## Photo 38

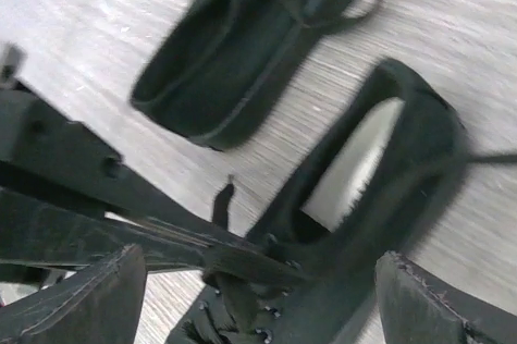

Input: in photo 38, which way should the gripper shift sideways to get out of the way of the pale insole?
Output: left
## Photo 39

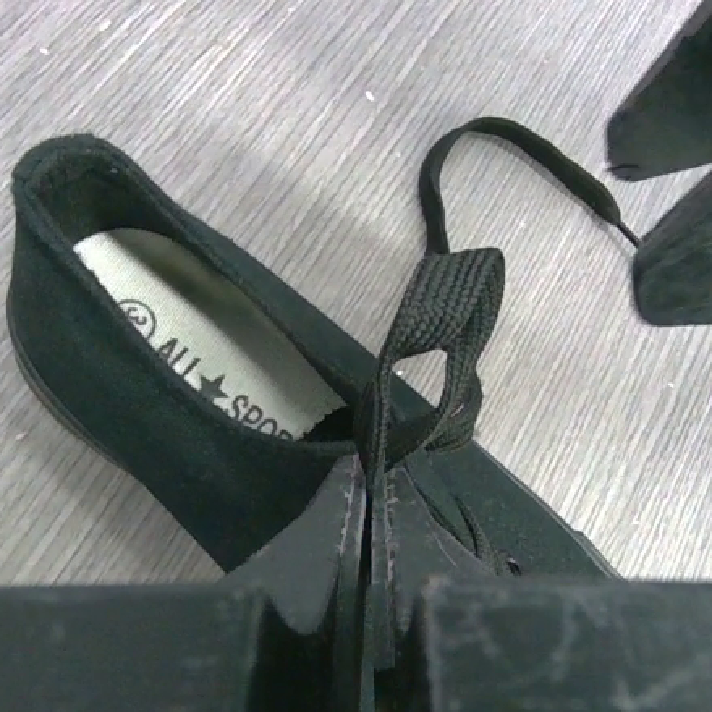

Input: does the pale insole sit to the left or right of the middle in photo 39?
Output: left
